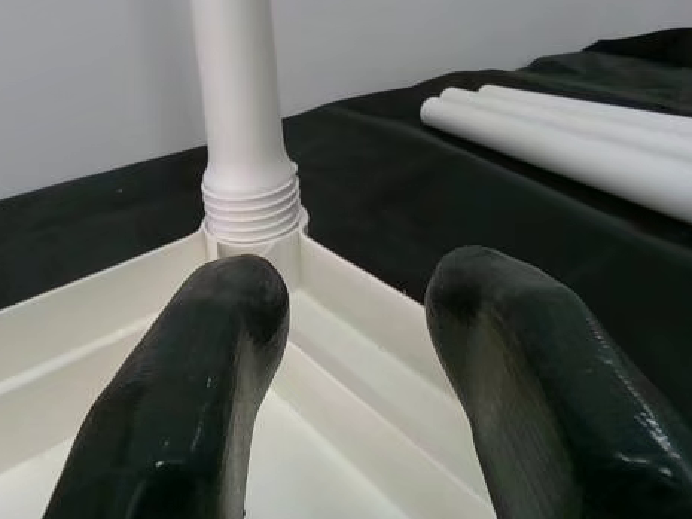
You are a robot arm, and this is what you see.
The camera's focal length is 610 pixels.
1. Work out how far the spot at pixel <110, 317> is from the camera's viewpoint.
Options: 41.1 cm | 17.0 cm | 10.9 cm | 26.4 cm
26.4 cm
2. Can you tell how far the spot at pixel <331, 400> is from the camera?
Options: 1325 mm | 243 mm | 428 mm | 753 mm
243 mm
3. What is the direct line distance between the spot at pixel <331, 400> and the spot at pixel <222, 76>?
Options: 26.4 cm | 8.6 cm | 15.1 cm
15.1 cm
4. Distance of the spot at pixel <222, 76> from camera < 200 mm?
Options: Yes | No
No
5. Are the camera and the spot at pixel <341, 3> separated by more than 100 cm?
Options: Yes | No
No
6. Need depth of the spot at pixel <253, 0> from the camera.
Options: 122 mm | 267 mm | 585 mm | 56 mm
267 mm
